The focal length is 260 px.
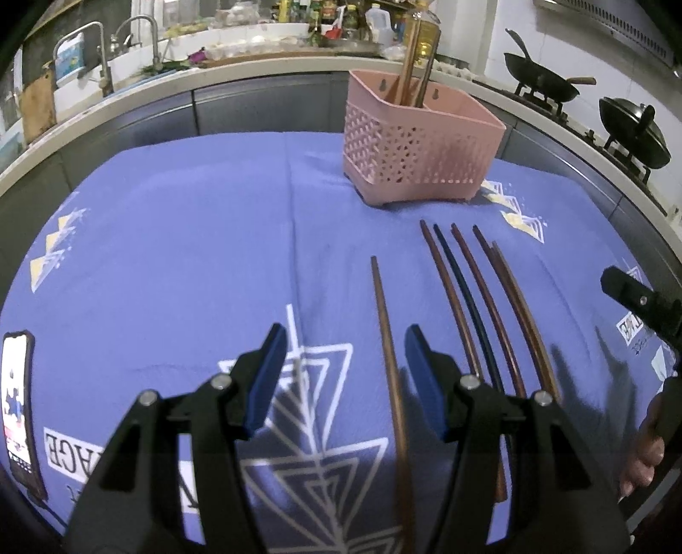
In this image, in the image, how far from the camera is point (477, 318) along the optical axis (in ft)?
0.591

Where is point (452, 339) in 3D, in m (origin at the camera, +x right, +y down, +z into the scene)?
(0.075, 0.049, 0.170)

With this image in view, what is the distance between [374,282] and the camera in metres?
0.193

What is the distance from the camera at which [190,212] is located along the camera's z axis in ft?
0.724

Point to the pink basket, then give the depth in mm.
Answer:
[417, 149], 213 mm

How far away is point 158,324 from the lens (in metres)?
0.147

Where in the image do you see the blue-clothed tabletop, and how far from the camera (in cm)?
(170, 239), 19.6 cm

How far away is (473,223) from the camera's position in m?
0.258

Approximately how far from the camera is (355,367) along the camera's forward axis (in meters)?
0.152

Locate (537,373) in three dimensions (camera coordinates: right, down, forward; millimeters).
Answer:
(151, 81, 155)

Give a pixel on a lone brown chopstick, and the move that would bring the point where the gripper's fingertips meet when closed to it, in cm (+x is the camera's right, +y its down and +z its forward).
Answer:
[385, 341], offset (2.6, 1.1, 3.4)

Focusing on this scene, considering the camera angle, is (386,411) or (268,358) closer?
(268,358)

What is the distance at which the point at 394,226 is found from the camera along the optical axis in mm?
237

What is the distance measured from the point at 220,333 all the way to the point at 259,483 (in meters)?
0.097

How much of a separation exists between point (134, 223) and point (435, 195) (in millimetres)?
323

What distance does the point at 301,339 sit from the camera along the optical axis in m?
0.158

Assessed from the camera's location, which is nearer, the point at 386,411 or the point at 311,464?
the point at 311,464

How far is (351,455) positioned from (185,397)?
0.095 meters

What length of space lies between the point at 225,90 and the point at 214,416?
2.185ft

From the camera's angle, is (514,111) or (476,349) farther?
(514,111)
